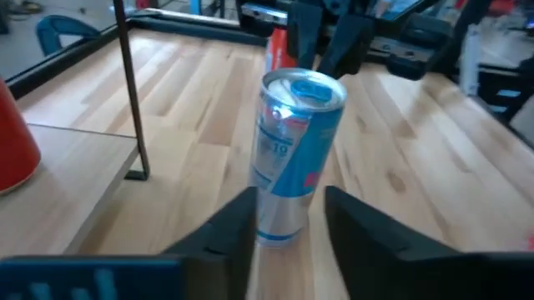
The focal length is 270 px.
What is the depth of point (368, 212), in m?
0.079
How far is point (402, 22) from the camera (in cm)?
21.3
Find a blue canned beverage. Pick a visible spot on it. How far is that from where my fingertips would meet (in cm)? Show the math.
Where the fingertips would meet: pixel (293, 199), depth: about 11.0 cm
Blue canned beverage: pixel (292, 117), depth: about 15.8 cm
Ahead = object depth - fingertip depth = 15.8 - 11.0 = 4.8 cm
Right of the fingertips: about 0.4 cm
Down from the fingertips: about -4.0 cm
Straight-line distance = sqrt(ahead^2 + right^2 + down^2) = sqrt(4.8^2 + 0.4^2 + (-4.0)^2) = 6.3 cm
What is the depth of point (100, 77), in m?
0.413
